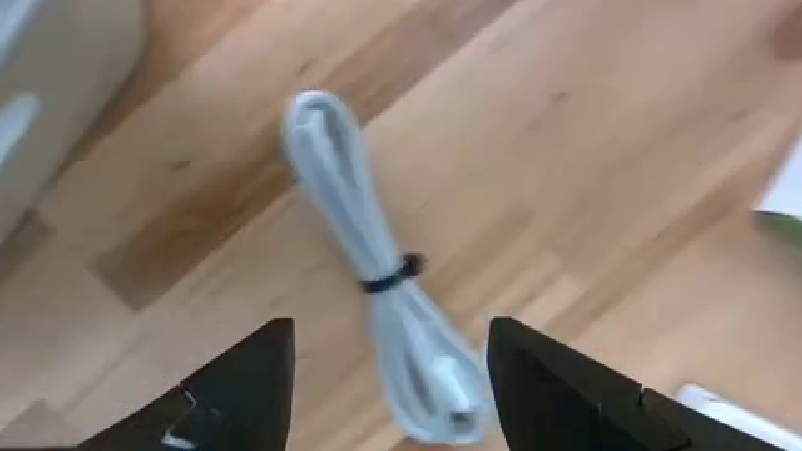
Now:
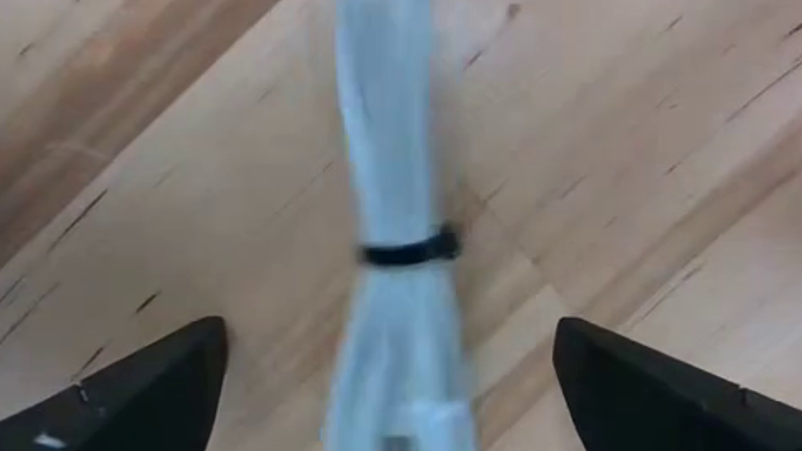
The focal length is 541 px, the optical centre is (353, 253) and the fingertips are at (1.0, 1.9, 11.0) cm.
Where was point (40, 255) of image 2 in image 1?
[255, 232]
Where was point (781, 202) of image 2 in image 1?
[722, 229]
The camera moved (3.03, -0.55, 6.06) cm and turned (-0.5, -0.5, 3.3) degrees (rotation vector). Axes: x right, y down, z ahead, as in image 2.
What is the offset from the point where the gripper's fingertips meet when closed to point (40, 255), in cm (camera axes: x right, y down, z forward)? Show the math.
In image 1: (255, 232)
Lens distortion: small
With the camera's turn undone = (255, 232) rotated by (0.5, 0.5, -3.3) degrees = (259, 233)
Disparity in x = 259 - 40 = 219 px
Pixels from centre = 259 - 353 = -94 px
Depth = (focal length * move right - pixels from centre * move ahead) / disparity = (541 * 3.03 - (-94) * 6.06) / 219 = (1639.23 - (-569.64)) / 219 = 2208.87 / 219 = 10.1 cm
Right of the camera = (x - centre x) * depth / focal length = (40 - 353) * 10.1 / 541 = -5.8 cm
Down from the camera = (y - centre y) * depth / focal length = (255 - 253) * 10.1 / 541 = 0.0 cm
Offset = (right, down, depth) - fingertips = (-5.8, 0.0, 10.1) - (1.0, 1.9, 11.0) = (-6.8, -1.9, -0.9) cm
Would closing now pinch that exact spot? no
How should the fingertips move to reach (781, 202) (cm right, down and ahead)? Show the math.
In image 1: (722, 229)
Lens distortion: small
With the camera's turn undone = (722, 229) rotated by (0.5, 0.5, -3.3) degrees = (727, 203)
Disparity in x = 727 - 781 = -54 px
Pixels from centre = 727 - 353 = 374 px
Depth = (focal length * move right - pixels from centre * move ahead) / disparity = (541 * 3.03 - 374 * 6.06) / (-54) = (1639.23 - 2266.44) / (-54) = -627.21 / (-54) = 11.6 cm
Right of the camera = (x - centre x) * depth / focal length = (781 - 353) * 11.6 / 541 = 9.2 cm
Down from the camera = (y - centre y) * depth / focal length = (202 - 253) * 11.6 / 541 = -1.1 cm
Offset = (right, down, depth) - fingertips = (9.2, -1.1, 11.6) - (1.0, 1.9, 11.0) = (8.2, -3.0, 0.6) cm
Would closing now pinch that exact spot? no
